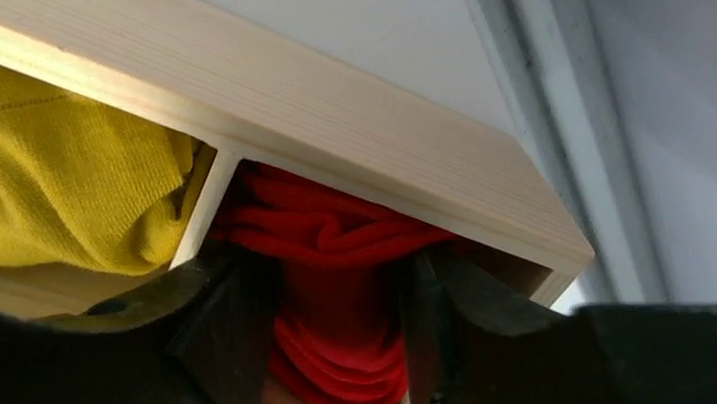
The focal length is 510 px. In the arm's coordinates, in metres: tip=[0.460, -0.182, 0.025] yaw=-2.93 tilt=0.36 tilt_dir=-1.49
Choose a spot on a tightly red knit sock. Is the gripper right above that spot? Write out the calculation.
Tightly red knit sock: at (339, 345)
Going straight down, the gripper lands at: (339, 217)
Error right in the image ~ 0.000 m
Error up in the image ~ -0.010 m
Image right, in the arm's axes = (cos(yaw), sin(yaw)) = (cos(-2.93), sin(-2.93)) = (-0.978, -0.210)
Image up, in the arm's axes = (-sin(yaw), cos(yaw)) = (0.210, -0.978)
Move = error right * image right + error up * image up = 0.000 * (-0.978, -0.210) + (-0.010) * (0.210, -0.978) = (-0.002, 0.010) m
New position = tip + move = (0.460, -0.182) + (-0.002, 0.010) = (0.458, -0.172) m
Distance to move = sqrt((-0.002)**2 + 0.010**2) = 0.010 m
Lined up (within 0.02 m)? 0.010 < 0.02, so yes
